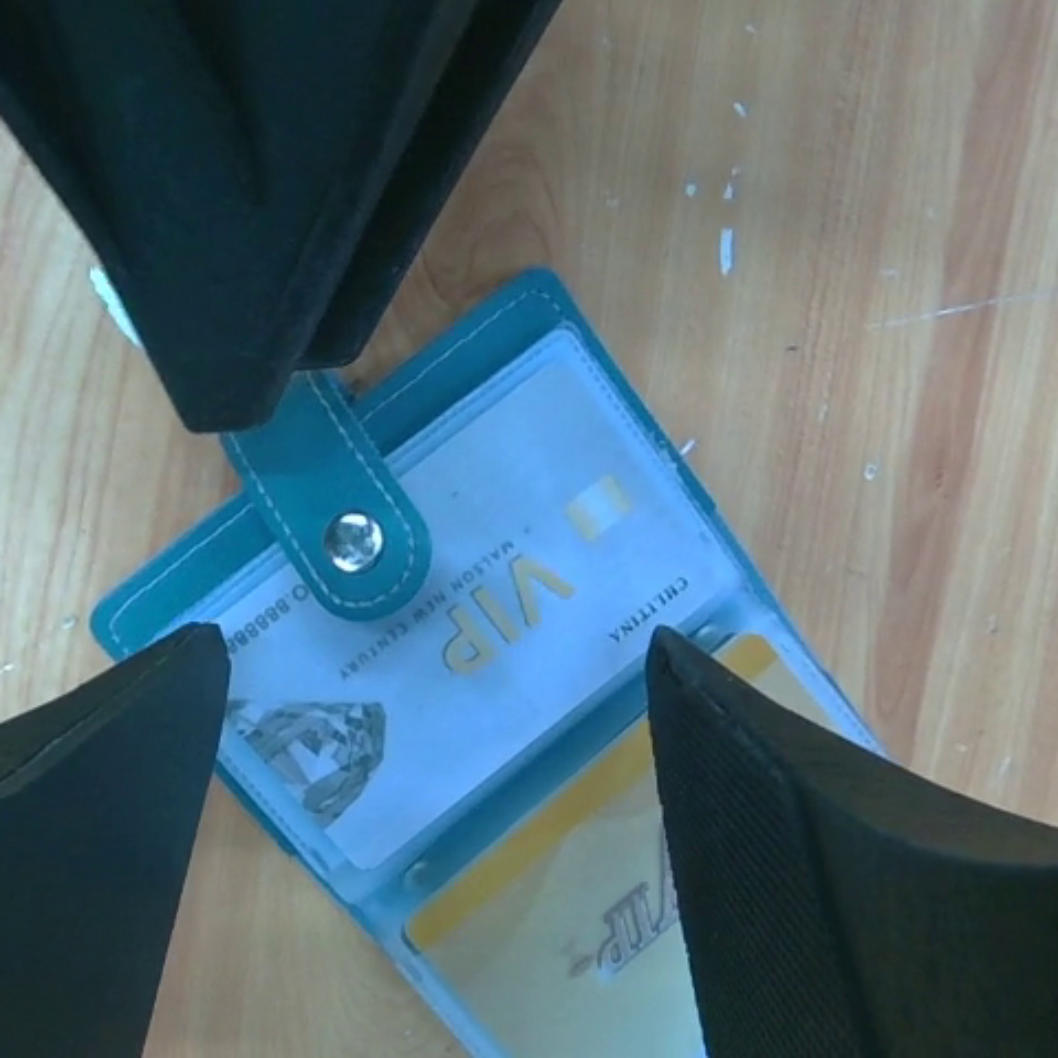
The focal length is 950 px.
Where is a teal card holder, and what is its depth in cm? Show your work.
Location: (481, 849)
Opposite edges: (313, 877), (720, 516)
Span in pixels = sqrt((720 - 313)^2 + (877 - 516)^2) = 544 px
Real span: about 10.0 cm
Depth = focal length * real span / span in pixels = 950 * 10.0 / 544 = 17.5 cm
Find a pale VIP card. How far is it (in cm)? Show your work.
Location: (391, 706)
Opposite edges: (270, 777), (656, 451)
Span in pixels = sqrt((656 - 270)^2 + (777 - 451)^2) = 505 px
Real span: about 9.0 cm
Depth = focal length * real span / span in pixels = 950 * 9.0 / 505 = 16.9 cm
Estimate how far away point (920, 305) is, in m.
0.191
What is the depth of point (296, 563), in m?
0.153
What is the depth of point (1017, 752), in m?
0.208
